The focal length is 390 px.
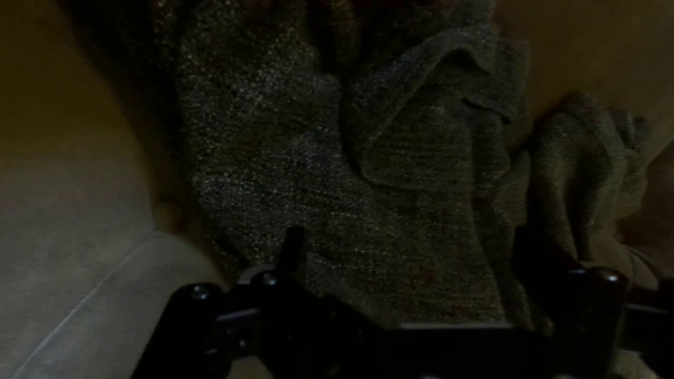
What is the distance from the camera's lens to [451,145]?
0.905ft

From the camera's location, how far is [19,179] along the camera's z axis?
178 millimetres

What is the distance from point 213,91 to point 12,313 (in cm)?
12.7

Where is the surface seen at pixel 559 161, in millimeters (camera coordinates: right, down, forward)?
(245, -33, 431)

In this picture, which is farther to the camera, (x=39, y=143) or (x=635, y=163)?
(x=635, y=163)

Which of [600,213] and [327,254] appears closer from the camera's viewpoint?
[327,254]

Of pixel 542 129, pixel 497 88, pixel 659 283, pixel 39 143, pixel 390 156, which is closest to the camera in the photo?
pixel 39 143

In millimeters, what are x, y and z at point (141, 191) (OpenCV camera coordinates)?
(-113, 0, 221)

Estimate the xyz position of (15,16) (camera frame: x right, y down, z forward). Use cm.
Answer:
(-17.5, -9.5, 20.9)

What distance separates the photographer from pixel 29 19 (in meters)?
0.213

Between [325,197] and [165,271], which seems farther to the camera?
[325,197]

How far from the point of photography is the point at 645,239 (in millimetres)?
705

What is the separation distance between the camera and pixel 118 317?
17.9cm

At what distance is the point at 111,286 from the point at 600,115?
1.560 ft

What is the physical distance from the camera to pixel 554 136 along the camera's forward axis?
1.386 feet

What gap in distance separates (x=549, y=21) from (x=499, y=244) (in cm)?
20.1

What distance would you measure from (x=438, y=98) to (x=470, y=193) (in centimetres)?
7.7

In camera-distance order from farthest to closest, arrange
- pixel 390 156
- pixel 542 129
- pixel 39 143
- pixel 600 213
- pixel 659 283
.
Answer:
pixel 659 283 > pixel 600 213 > pixel 542 129 > pixel 390 156 > pixel 39 143

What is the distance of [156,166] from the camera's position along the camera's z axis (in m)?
0.232

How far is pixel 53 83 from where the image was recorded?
206 millimetres

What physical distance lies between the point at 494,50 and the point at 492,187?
0.124 m

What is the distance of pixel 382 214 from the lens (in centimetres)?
24.9

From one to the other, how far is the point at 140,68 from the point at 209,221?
0.095 meters
